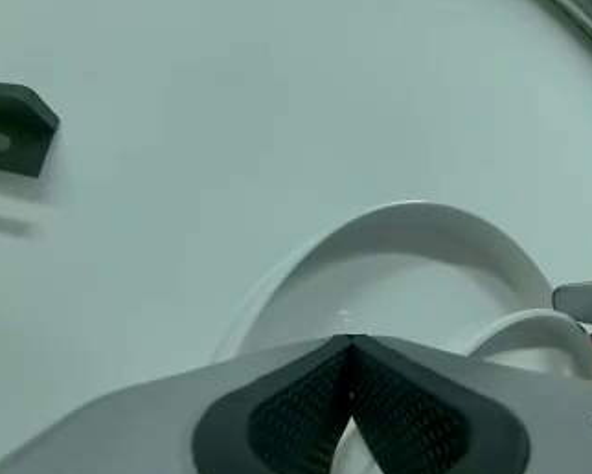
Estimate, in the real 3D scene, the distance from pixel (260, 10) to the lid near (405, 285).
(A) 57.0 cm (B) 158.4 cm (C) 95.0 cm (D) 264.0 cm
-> (A)
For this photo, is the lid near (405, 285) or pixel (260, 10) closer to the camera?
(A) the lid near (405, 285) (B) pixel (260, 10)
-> (A)
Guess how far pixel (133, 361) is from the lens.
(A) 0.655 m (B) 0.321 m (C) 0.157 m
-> (B)
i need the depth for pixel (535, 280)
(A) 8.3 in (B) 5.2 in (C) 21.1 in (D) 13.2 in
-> (A)
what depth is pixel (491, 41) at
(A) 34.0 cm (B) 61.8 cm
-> (B)
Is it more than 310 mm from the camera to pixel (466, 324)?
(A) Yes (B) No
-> (B)
